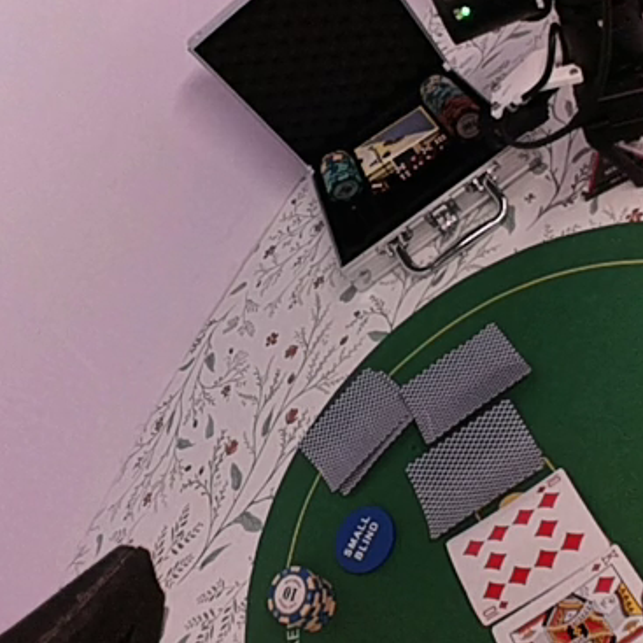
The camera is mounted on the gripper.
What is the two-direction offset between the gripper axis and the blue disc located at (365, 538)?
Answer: left by 2.5 centimeters, down by 22.6 centimeters
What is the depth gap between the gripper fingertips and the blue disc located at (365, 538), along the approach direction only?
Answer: around 20.2 centimeters
